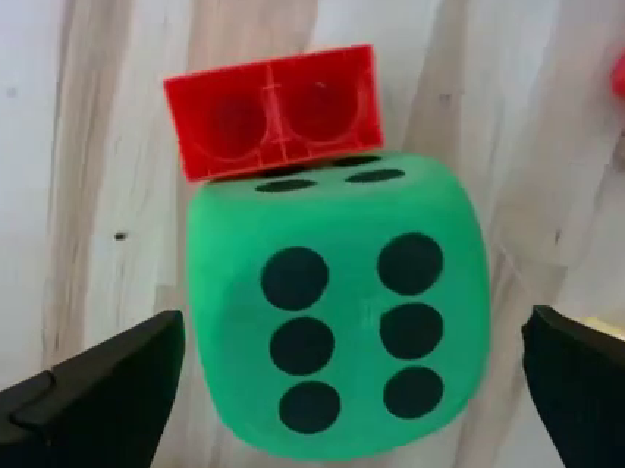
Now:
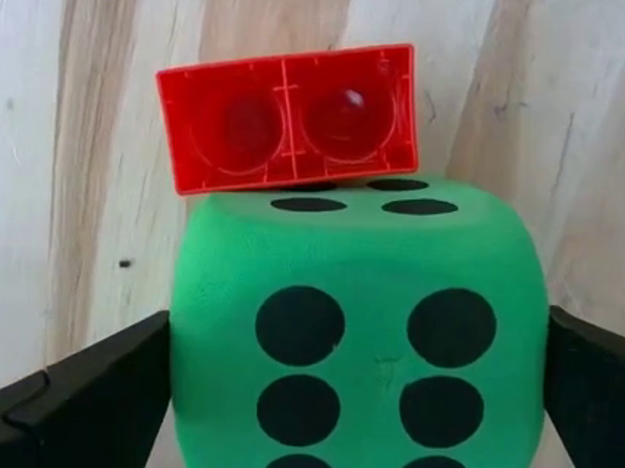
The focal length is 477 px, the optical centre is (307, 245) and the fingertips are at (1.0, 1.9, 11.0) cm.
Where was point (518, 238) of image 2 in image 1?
[454, 191]
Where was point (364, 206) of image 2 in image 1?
[337, 179]
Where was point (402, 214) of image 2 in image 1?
[366, 183]
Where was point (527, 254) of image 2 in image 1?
[462, 202]
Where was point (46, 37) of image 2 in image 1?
[46, 28]
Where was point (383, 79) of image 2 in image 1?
[350, 75]
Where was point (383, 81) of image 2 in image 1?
[349, 76]
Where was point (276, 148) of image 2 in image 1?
[264, 137]
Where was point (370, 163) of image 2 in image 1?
[344, 143]
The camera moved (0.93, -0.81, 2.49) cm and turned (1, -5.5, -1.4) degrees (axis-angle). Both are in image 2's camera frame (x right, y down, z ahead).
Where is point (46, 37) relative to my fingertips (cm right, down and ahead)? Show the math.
Match in image 1: (46, 28)
Lens distortion: small
Without the rotation = (46, 28) rotated by (-1, 5.5, 1.4) degrees = (109, 42)
Disparity in x = 109 - 46 = 63 px
Pixels from centre = 109 - 307 = -198 px
Depth = (focal length × move right - pixels from centre × move ahead) / disparity = (477 × 0.93 - (-198) × 2.49) / 63 = (443.61 - (-493.02)) / 63 = 936.63 / 63 = 14.9 cm
Right of the camera ≈ -8.3 cm
Down from the camera ≈ -6.6 cm
From the fingertips = (right, down, depth) - fingertips = (-8.3, -6.6, 14.9) - (1.0, 1.9, 11.0) = (-9.3, -8.5, 3.9) cm
Is that point where the fingertips would close? no
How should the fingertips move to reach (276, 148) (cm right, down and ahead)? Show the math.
Match in image 1: (264, 137)
Lens distortion: small
Without the rotation = (264, 137) rotated by (-1, 5.5, 1.4) degrees = (313, 146)
Disparity in x = 313 - 276 = 37 px
Pixels from centre = 313 - 307 = 6 px
Depth = (focal length × move right - pixels from centre × move ahead) / disparity = (477 × 0.93 - 6 × 2.49) / 37 = (443.61 - 14.94) / 37 = 428.67 / 37 = 11.6 cm
Right of the camera = (x - centre x) × depth / focal length = (276 - 307) × 11.6 / 477 = -0.8 cm
Down from the camera = (y - centre y) × depth / focal length = (148 - 245) × 11.6 / 477 = -2.4 cm
From the fingertips = (right, down, depth) - fingertips = (-0.8, -2.4, 11.6) - (1.0, 1.9, 11.0) = (-1.8, -4.3, 0.6) cm
Is that point where the fingertips would close? no
